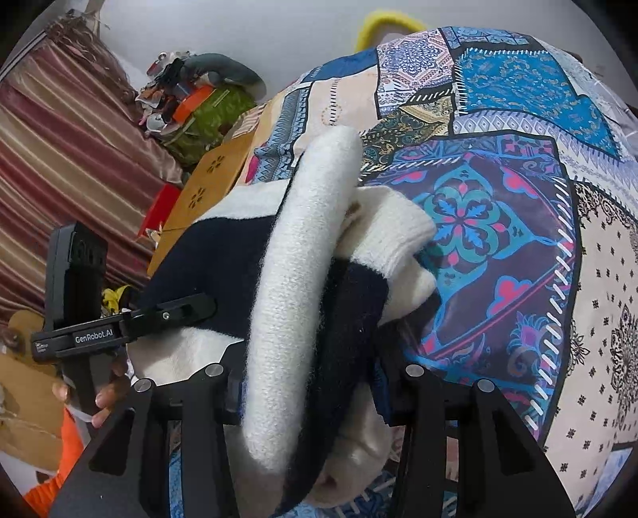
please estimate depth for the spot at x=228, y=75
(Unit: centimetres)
110 cm.
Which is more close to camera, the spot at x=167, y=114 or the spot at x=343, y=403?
The spot at x=343, y=403.
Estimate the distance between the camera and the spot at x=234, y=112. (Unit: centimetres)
127 cm.
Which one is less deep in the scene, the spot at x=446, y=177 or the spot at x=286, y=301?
The spot at x=286, y=301.
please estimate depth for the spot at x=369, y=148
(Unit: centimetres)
29 cm.
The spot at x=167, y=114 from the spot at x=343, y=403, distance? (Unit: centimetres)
178 cm.
